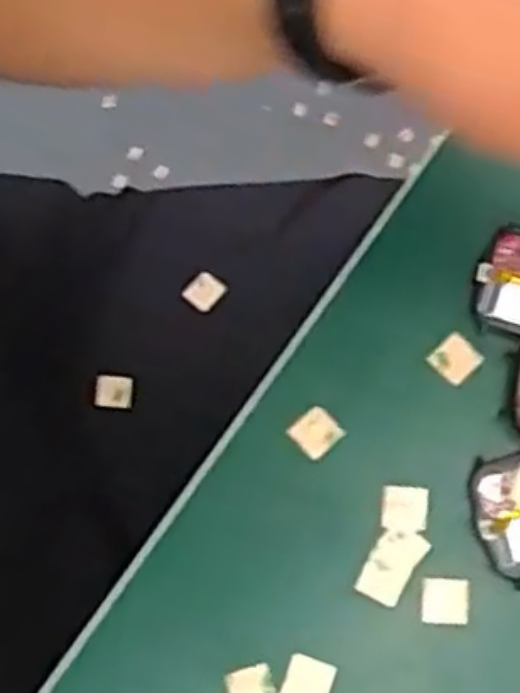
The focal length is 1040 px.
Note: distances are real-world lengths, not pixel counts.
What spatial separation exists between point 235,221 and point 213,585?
22.0cm

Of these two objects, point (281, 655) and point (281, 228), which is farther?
point (281, 228)

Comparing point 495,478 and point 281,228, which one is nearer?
point 495,478

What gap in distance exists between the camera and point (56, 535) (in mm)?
480

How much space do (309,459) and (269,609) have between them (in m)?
0.056

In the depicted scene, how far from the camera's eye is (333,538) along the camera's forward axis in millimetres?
390

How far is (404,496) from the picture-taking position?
389 millimetres

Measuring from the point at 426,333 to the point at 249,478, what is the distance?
0.289 feet

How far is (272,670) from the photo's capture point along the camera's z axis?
0.380 metres

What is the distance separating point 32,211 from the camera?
550mm

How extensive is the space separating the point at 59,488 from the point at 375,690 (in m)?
0.188

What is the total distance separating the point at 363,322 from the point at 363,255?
27 millimetres

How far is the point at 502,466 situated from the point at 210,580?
0.380ft

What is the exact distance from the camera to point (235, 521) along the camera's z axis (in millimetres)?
393

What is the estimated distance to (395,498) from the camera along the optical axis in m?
0.389

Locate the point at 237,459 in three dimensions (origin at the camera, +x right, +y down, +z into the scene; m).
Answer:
(-0.008, 0.043, 0.399)

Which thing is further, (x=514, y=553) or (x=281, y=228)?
(x=281, y=228)

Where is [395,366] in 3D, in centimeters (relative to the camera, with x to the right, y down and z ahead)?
(5.3, 0.8, 40.0)

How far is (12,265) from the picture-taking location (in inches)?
20.27

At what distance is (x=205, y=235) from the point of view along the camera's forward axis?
0.543 metres

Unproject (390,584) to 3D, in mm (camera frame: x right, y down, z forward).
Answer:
(48, 87, 383)
